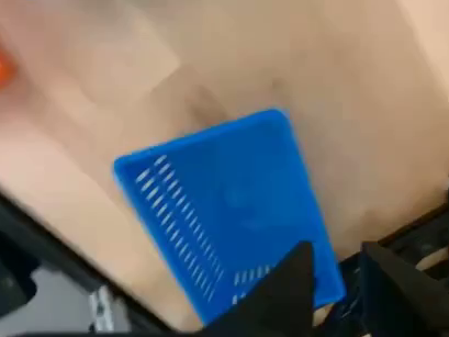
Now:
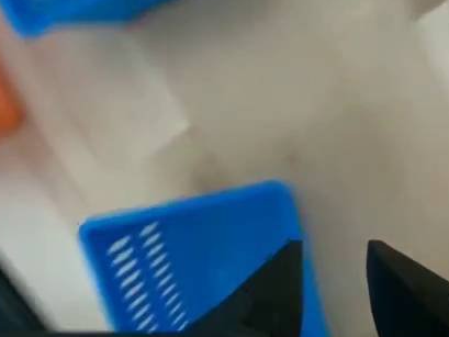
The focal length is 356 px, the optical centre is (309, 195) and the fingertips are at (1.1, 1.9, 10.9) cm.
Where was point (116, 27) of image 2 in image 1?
out of view
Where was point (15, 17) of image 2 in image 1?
out of view
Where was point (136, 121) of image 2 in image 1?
[129, 64]
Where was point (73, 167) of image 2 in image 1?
[71, 110]
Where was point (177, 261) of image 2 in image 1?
[188, 185]
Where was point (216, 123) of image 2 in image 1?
[207, 61]
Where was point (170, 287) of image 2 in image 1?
[186, 205]
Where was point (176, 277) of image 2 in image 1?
[189, 197]
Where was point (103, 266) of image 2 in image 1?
[136, 193]
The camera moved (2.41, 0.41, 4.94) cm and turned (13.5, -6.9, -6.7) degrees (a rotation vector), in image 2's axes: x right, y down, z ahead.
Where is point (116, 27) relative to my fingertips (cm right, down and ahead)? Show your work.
Same point in image 1: out of view, so can't triangulate
Depth ≈ 21.6 cm
Right of the camera = (x - centre x) · depth / focal length = (116 - 309) · 21.6 / 356 = -11.7 cm
Down from the camera = (y - centre y) · depth / focal length = (27 - 195) · 21.6 / 356 = -10.2 cm
Offset = (right, down, depth) - fingertips = (-11.7, -10.2, 21.6) - (1.1, 1.9, 10.9) = (-12.8, -12.1, 10.7) cm
Between the fingers? no
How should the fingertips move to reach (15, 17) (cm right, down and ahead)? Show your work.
Same point in image 1: out of view, so can't triangulate
Depth ≈ 16.0 cm
Right of the camera = (x - centre x) · depth / focal length = (15 - 309) · 16.0 / 356 = -13.2 cm
Down from the camera = (y - centre y) · depth / focal length = (17 - 195) · 16.0 / 356 = -8.0 cm
Offset = (right, down, depth) - fingertips = (-13.2, -8.0, 16.0) - (1.1, 1.9, 10.9) = (-14.3, -9.9, 5.1) cm
Between the fingers? no
